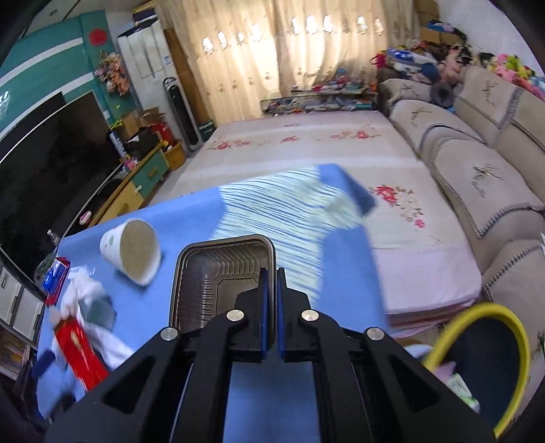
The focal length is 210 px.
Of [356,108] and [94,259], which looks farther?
[356,108]

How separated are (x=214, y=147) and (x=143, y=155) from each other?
0.692 m

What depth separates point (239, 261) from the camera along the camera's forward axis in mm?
136

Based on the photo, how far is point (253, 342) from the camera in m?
0.067

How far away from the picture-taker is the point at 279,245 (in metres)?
0.223

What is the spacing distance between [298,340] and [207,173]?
154.8cm

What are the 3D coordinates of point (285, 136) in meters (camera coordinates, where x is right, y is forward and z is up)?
(0.120, 1.634, 0.720)

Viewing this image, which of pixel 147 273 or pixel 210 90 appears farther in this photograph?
pixel 210 90

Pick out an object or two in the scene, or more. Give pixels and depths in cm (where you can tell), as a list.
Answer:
- brown plastic tray (211,269): 13.9 cm
- yellow-rimmed bin (490,308)
- sofa (477,177)

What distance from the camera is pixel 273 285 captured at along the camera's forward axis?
105 mm

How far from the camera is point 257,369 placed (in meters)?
0.144

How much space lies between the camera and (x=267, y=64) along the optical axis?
196.6 centimetres

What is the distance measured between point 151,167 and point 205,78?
137.8 centimetres

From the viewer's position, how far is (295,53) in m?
1.831

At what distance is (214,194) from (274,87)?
2.507m

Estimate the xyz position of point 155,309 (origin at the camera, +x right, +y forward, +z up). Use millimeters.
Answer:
(-131, 197, -99)

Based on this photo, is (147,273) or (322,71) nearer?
(147,273)

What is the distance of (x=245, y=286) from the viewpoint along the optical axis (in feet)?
0.422
